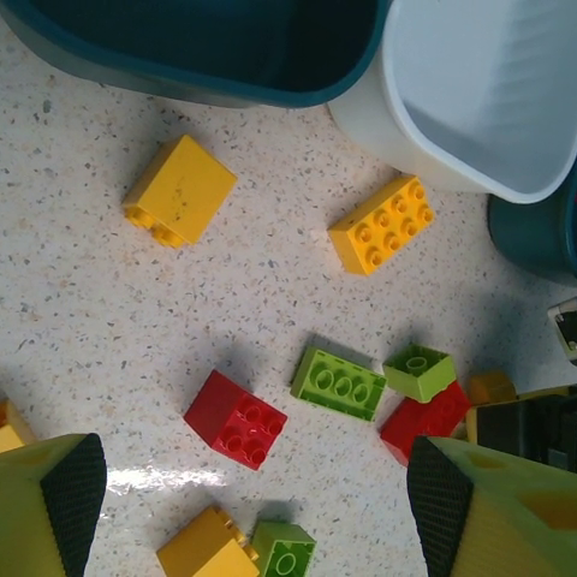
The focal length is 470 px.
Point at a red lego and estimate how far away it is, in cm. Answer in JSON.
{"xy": [237, 417], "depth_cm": 22.5}
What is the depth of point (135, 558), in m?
0.251
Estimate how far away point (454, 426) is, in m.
0.325
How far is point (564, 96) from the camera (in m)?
0.289
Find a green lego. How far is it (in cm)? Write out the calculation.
Position in the image: (340, 382)
Endpoints: (329, 409), (347, 361)
Span in pixels = √((347 - 329)² + (409 - 361)²) = 51 px
Actual span ≈ 3.1 cm
Distance from the camera = focal length · actual span / span in pixels = 470 · 3.1 / 51 = 28.6 cm
